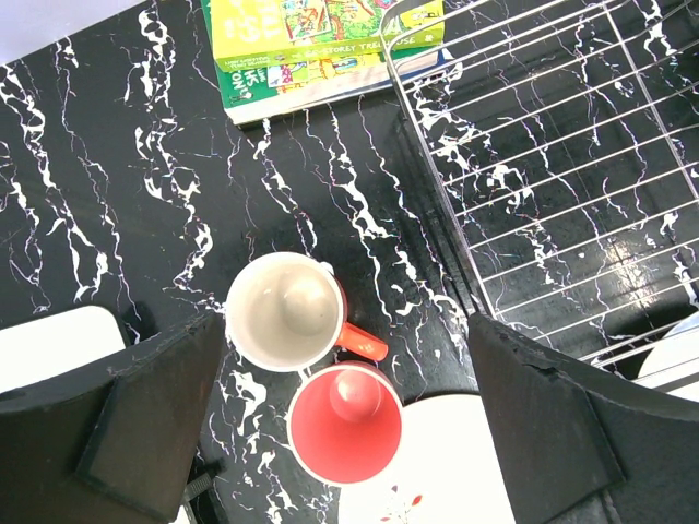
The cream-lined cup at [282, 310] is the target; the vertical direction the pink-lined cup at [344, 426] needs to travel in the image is up.
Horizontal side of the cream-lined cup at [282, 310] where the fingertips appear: right
